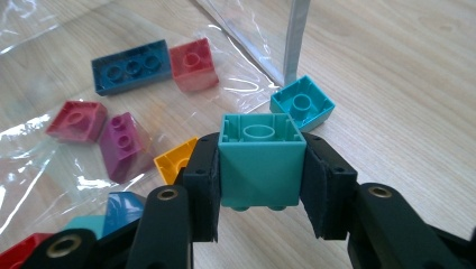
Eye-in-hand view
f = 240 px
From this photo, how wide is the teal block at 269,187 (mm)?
30 mm
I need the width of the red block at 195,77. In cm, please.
3.2 cm
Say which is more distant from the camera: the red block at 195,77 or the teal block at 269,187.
the red block
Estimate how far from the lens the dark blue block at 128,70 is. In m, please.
0.200 m
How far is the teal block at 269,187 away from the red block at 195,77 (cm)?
11.9 cm
